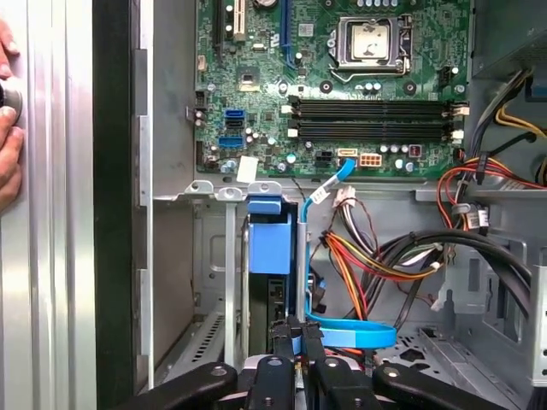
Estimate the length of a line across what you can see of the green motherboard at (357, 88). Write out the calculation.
Physical span ≈ 25.0 cm
Opposite edges: (196, 87), (466, 89)
Span in pixels = √((466 - 196)² + (89 - 87)²) = 270 px
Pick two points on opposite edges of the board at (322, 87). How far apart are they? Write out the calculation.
Physical span ≈ 24.9 cm
Opposite edges: (196, 86), (465, 89)
Span in pixels = √((465 - 196)² + (89 - 86)²) = 269 px
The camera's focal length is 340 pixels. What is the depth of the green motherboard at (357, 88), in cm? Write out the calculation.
Distance = focal length × physical span / span in pixels = 340 × 25.0 / 270 = 31.5 cm
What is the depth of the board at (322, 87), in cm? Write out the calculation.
Distance = focal length × physical span / span in pixels = 340 × 24.9 / 269 = 31.5 cm
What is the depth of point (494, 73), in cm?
30.4
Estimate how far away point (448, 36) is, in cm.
30.6
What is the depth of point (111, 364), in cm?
16.9
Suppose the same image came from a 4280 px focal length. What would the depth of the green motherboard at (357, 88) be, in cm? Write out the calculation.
Distance = focal length × physical span / span in pixels = 4280 × 25.0 / 270 = 396.3 cm
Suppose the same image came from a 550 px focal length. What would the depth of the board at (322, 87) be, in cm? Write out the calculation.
Distance = focal length × physical span / span in pixels = 550 × 24.9 / 269 = 50.9 cm
